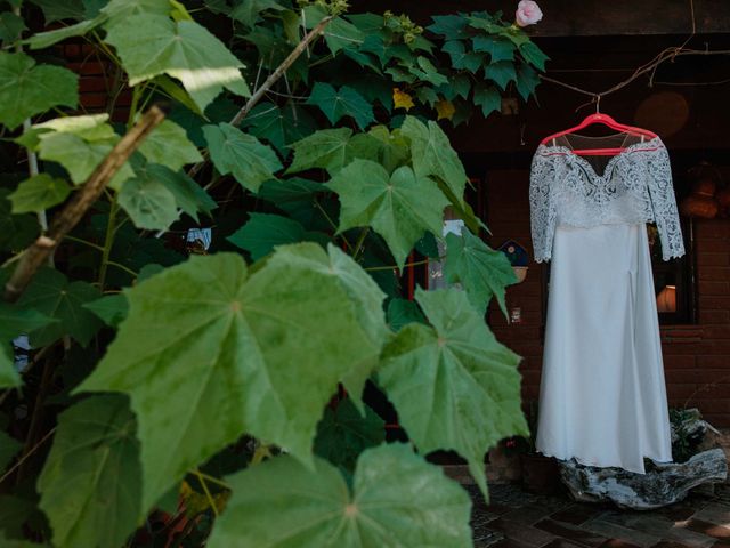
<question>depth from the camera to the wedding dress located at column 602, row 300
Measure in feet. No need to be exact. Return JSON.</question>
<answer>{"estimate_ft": 12}</answer>
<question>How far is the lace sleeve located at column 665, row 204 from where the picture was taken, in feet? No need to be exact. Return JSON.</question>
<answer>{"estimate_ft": 11}</answer>
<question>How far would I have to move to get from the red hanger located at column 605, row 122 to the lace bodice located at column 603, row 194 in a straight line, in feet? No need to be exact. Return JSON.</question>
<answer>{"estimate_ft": 1}</answer>
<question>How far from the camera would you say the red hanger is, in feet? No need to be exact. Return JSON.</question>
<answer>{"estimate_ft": 11}</answer>
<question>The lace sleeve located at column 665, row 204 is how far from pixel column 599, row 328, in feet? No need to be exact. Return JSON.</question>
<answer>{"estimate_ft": 2}</answer>
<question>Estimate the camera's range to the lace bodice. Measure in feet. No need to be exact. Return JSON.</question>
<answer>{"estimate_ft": 12}</answer>
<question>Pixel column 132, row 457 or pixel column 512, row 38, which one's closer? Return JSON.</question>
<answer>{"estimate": "pixel column 132, row 457"}</answer>
